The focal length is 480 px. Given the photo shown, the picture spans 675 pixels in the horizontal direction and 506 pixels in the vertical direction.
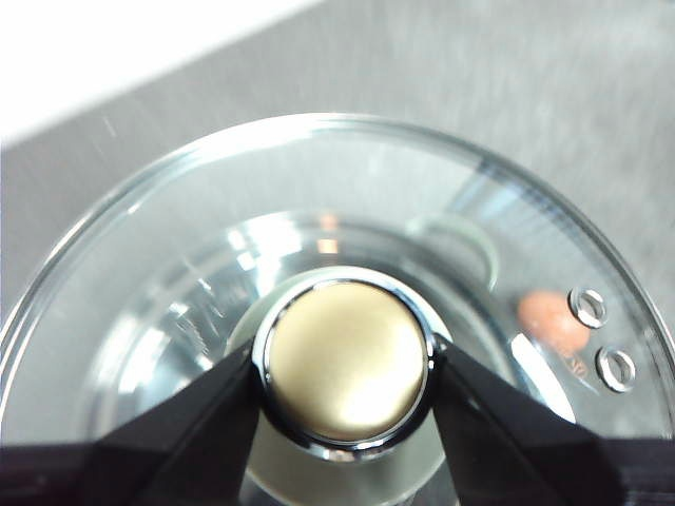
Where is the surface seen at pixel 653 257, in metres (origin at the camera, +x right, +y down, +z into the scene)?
(0.296, 0.004, 0.463)

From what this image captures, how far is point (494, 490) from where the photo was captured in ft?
0.29

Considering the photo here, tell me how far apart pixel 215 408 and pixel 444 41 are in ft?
2.13

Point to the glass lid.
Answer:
[191, 274]

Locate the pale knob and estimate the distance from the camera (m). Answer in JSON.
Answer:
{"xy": [345, 362], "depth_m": 0.105}

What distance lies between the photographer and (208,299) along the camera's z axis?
212 mm

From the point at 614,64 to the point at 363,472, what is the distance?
678 mm

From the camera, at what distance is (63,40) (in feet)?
1.63

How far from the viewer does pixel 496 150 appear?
537 mm

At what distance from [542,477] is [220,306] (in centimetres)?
16.5

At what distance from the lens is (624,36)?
0.65m

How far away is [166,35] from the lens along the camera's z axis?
57.1cm

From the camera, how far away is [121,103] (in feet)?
1.83

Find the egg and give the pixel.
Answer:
(551,319)

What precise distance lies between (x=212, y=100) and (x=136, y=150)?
108mm

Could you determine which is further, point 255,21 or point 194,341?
point 255,21

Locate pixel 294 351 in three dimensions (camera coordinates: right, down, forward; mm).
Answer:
(-11, 22, 107)

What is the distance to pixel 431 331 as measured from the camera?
4.51 inches

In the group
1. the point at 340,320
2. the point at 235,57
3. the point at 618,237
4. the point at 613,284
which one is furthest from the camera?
the point at 235,57

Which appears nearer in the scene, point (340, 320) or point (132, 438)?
point (132, 438)
